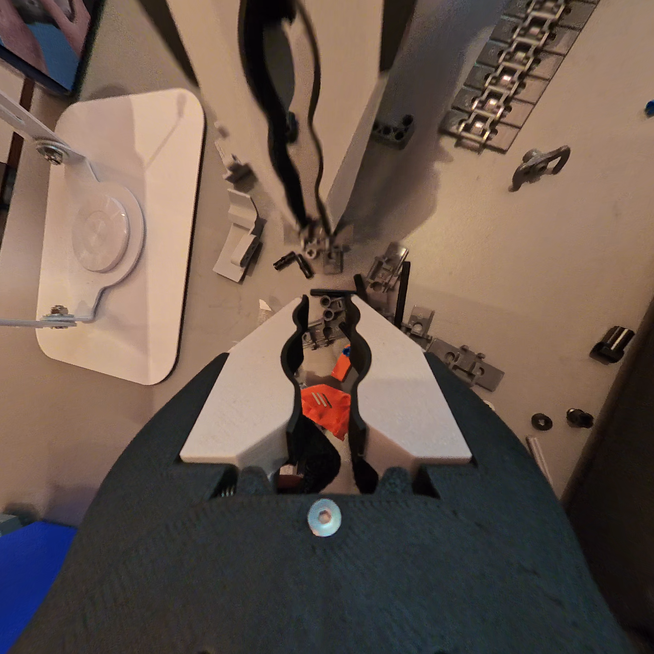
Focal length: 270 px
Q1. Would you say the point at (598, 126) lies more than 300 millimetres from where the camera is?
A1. No.

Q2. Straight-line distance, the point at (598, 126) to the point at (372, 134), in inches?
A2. 4.3

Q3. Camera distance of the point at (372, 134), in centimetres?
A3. 16.2

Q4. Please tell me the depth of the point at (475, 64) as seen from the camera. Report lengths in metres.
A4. 0.147

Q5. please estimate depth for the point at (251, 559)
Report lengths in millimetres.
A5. 44

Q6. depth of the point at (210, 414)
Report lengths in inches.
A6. 2.9

